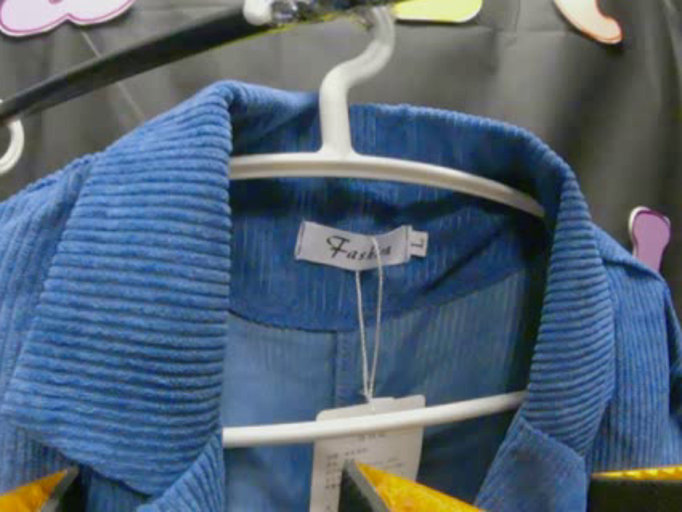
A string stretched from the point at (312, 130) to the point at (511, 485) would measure 154 millimeters.
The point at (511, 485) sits 158 millimeters from the camera.
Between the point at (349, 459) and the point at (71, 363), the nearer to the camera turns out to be the point at (71, 363).
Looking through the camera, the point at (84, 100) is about 556 millimeters away.
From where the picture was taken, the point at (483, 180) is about 175 millimeters away.
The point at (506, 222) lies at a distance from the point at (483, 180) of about 20 millimeters.
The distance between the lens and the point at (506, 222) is 182 millimeters.
